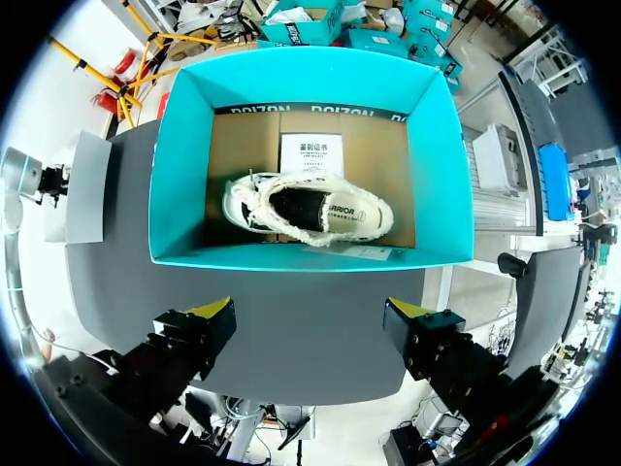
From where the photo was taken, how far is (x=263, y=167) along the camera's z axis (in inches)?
13.53

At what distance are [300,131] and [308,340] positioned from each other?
39.0 cm

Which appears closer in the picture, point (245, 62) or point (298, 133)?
point (245, 62)

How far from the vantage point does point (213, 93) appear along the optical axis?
10.51 inches

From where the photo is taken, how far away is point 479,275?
1.072m

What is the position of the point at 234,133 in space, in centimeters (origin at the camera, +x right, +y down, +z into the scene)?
(-14.7, -18.6, 33.8)

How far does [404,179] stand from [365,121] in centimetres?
13.1

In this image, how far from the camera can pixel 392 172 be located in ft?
1.118

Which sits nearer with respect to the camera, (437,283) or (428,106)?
(428,106)

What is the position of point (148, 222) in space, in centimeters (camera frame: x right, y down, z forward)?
(-19.7, -1.1, 19.0)

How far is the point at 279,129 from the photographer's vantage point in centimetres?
34.2

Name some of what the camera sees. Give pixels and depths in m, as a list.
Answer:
- teal shoebox [175,165]: 0.234 m

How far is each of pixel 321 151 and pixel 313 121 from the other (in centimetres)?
6.3

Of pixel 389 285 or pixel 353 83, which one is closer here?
pixel 353 83

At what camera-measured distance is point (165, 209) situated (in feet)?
0.721

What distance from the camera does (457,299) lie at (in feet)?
3.532

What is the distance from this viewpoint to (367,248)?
296mm

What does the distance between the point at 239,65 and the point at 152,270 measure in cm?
43.1
